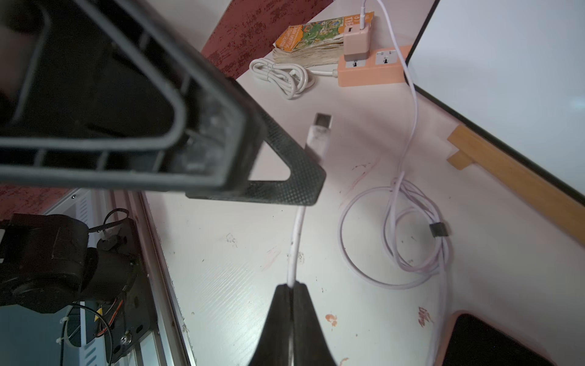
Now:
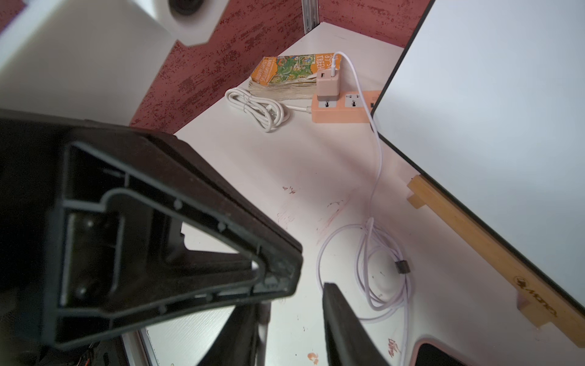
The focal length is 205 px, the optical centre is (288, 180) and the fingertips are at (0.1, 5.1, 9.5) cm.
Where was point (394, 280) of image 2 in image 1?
[428, 246]
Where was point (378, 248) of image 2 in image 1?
[410, 209]
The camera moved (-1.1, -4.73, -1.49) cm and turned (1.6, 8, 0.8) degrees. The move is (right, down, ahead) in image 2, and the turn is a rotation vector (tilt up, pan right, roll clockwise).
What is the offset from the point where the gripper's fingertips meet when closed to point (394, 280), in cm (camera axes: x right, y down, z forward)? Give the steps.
Match in image 1: (428, 246)
Lens distortion: small, but non-square pixels can throw off triangulation
Depth ≈ 26.8 cm
Right of the camera ≈ 13.9 cm
Down from the camera ≈ 12.2 cm
From the fingertips = (right, down, depth) - fingertips = (13.9, 12.2, 26.8) - (0.1, 5.1, 9.5) = (13.8, 7.1, 17.3) cm
Between the fingers? no
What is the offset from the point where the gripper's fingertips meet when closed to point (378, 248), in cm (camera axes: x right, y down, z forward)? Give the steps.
Match in image 1: (410, 209)
Lens distortion: small, but non-square pixels can throw off triangulation
Depth ≈ 28.3 cm
Right of the camera ≈ 12.4 cm
Down from the camera ≈ 8.7 cm
From the fingertips = (right, down, depth) - fingertips = (12.4, 8.7, 28.3) - (0.1, 5.1, 9.5) = (12.3, 3.6, 18.8) cm
Between the fingers? no
